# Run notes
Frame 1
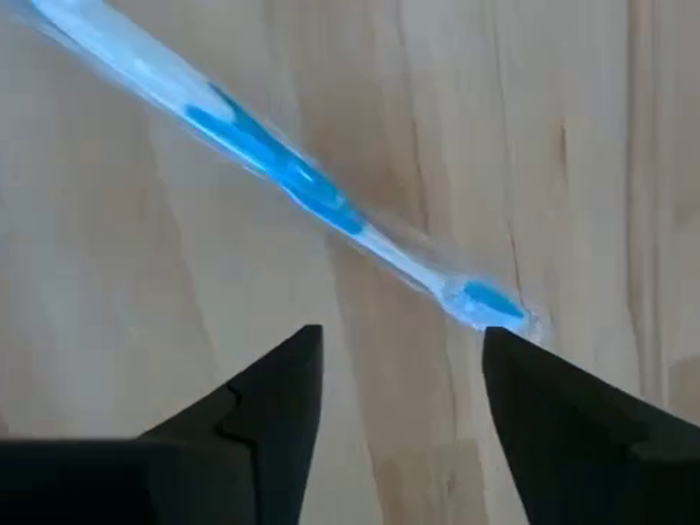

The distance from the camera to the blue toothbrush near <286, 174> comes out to 14.0cm.
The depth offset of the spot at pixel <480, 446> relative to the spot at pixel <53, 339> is 3.9cm.
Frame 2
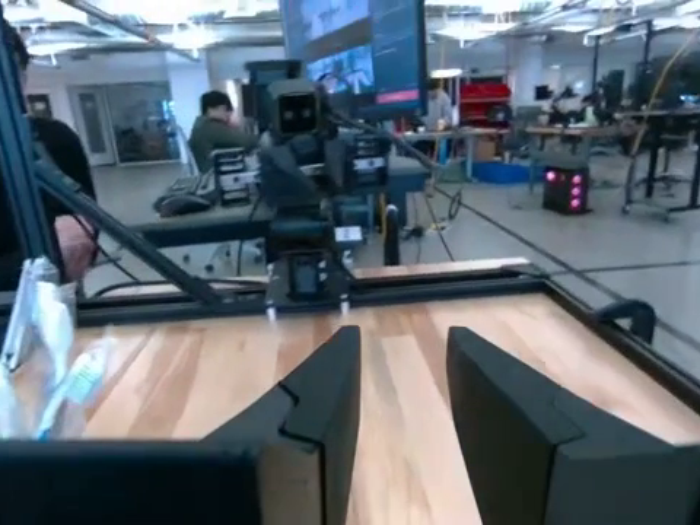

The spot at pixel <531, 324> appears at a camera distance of 62.5cm.
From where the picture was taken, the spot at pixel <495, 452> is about 7.6cm away.
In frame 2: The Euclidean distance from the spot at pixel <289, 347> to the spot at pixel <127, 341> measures 22.5cm.
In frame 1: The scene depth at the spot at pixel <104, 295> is 14.7cm.
